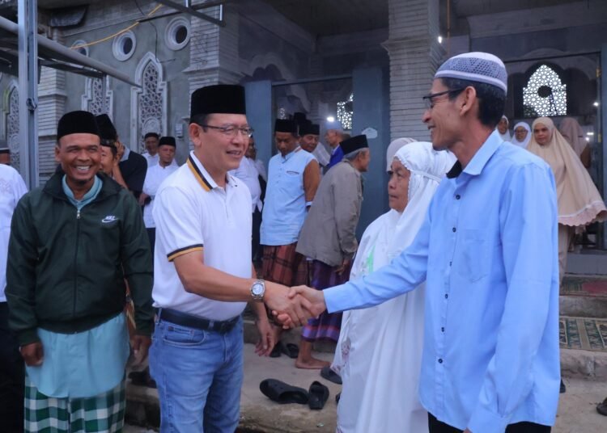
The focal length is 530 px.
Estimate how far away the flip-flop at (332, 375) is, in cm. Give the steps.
Edges: (322, 368), (340, 384)
True span ≈ 19.7 cm
Span in the image = √((340 - 322)² + (384 - 368)²) = 24 px
Depth = focal length · true span / span in the image = 530 · 19.7 / 24 = 435.0 cm
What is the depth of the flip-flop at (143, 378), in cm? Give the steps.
Edges: (128, 374), (156, 387)
True span ≈ 23.6 cm
Span in the image = √((156 - 128)² + (387 - 374)²) = 31 px
Depth = focal length · true span / span in the image = 530 · 23.6 / 31 = 403.5 cm
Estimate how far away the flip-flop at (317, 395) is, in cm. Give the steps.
Edges: (318, 381), (318, 410)
True span ≈ 20.8 cm
Span in the image = 410 - 381 = 29 px
Depth = focal length · true span / span in the image = 530 · 20.8 / 29 = 380.1 cm
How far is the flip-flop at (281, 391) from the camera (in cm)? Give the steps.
Edges: (259, 385), (308, 401)
True span ≈ 37.0 cm
Span in the image = √((308 - 259)² + (401 - 385)²) = 52 px
Depth = focal length · true span / span in the image = 530 · 37.0 / 52 = 377.1 cm
